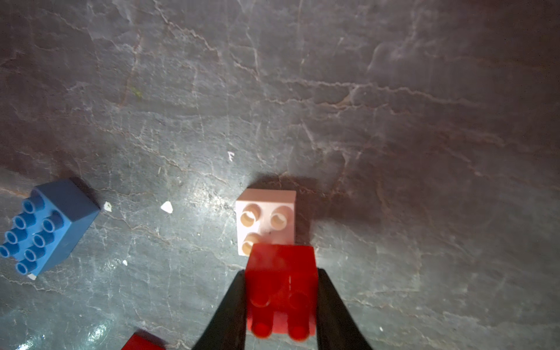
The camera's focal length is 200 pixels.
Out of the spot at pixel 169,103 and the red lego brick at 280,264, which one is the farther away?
The spot at pixel 169,103

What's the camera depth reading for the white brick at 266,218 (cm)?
10.5 cm

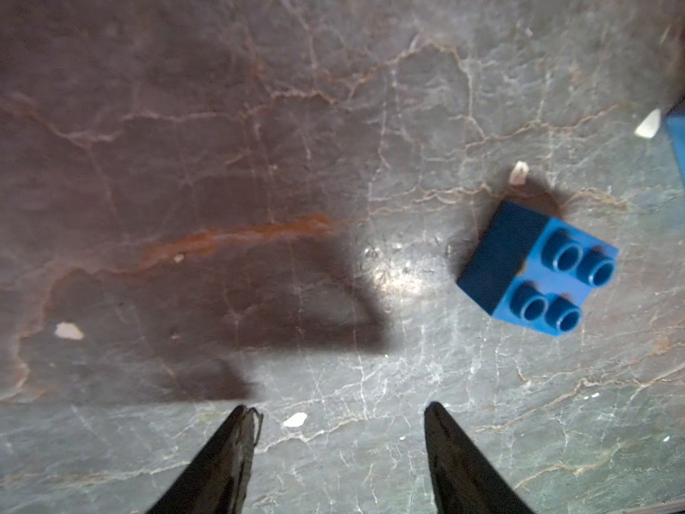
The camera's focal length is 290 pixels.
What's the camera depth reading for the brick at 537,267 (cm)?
8.5 cm

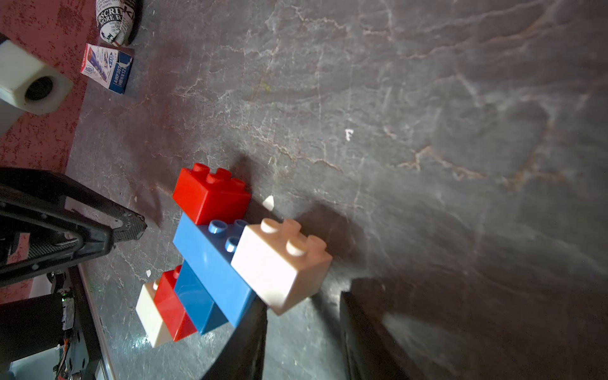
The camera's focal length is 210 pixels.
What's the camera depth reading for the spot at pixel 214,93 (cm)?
17.2 cm

